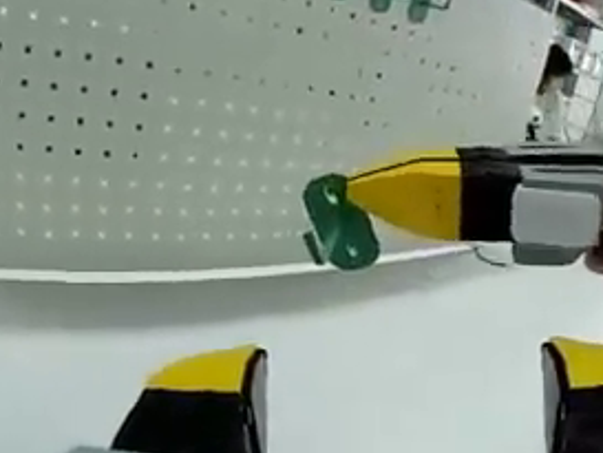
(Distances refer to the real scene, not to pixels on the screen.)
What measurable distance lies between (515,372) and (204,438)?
422mm

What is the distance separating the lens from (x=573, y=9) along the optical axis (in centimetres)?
332.0

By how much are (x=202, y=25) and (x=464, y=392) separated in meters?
0.386

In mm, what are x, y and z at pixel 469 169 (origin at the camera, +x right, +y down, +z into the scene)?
(61, -20, 162)

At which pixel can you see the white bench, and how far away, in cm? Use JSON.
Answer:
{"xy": [407, 352], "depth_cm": 43.1}

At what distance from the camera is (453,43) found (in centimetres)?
47.7

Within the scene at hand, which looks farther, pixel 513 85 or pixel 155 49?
pixel 513 85

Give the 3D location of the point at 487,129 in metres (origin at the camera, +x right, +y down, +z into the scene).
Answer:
(0.245, -0.125, 0.575)

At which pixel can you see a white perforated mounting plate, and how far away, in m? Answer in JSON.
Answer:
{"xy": [120, 98], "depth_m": 0.349}

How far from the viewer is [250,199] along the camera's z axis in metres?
0.457

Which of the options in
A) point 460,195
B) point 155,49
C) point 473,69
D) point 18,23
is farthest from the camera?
point 473,69

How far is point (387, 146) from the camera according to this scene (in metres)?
0.507

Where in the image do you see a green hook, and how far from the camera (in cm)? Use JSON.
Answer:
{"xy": [336, 224], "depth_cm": 19.3}

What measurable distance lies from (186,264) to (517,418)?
1.109ft

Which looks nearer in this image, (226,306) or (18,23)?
(18,23)

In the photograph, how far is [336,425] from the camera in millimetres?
333

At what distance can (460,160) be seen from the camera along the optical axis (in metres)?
0.179

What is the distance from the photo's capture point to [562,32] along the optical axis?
373.1 centimetres

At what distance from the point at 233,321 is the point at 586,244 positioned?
0.338 meters

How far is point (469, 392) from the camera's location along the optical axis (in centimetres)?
38.8
